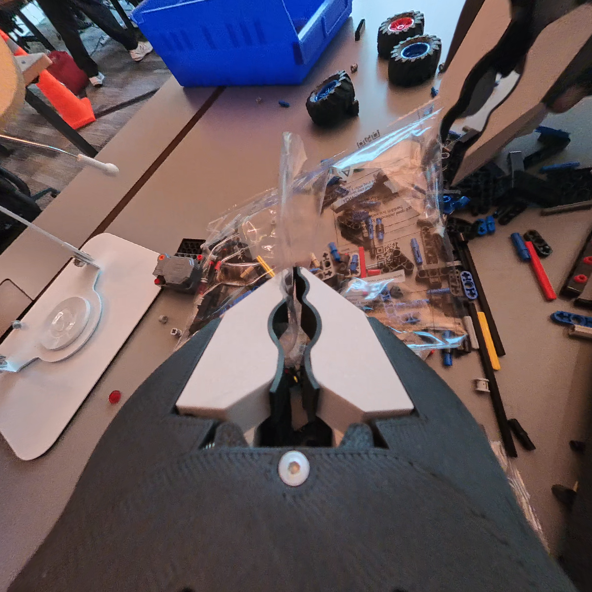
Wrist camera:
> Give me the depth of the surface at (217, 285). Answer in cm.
About 24.1 cm
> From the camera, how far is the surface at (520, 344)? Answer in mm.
About 166 mm
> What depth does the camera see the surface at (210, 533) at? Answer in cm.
About 4.1 cm
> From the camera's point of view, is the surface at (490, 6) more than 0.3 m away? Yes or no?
No
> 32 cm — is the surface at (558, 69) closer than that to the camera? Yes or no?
Yes
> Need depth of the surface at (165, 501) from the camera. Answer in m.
About 0.045 m
